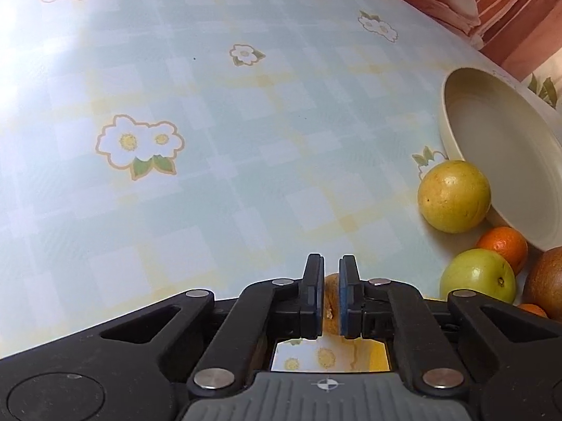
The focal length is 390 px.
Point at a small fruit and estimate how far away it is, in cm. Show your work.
Location: (453, 194)
Endpoints: (426, 220), (482, 173)
Size in pixels = sqrt((482 - 426)**2 + (220 - 173)**2) = 73 px
Physical size ~ 4.6 cm
Depth = focal length * physical size / size in pixels = 390 * 4.6 / 73 = 24.6 cm
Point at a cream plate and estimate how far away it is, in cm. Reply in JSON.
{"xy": [490, 128], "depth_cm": 35.4}
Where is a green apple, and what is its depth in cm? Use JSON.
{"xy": [485, 271], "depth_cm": 19.9}
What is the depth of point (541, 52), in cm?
57.6
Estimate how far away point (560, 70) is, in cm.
59.2
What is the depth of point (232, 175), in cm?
20.5
